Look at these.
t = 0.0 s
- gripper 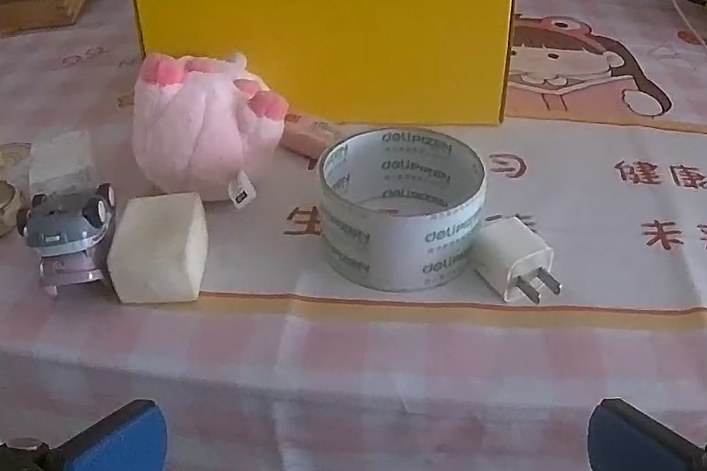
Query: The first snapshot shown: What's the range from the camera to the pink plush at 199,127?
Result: ~32.4 centimeters
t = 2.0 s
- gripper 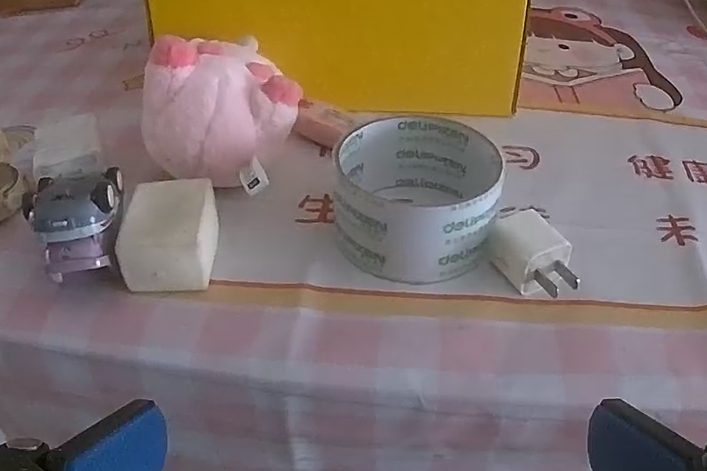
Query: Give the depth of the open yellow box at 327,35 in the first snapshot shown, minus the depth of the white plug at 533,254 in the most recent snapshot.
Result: 10.3 centimeters
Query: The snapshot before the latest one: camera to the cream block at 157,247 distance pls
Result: ~29.4 centimeters
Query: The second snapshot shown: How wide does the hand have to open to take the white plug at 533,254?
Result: ~3.3 centimeters
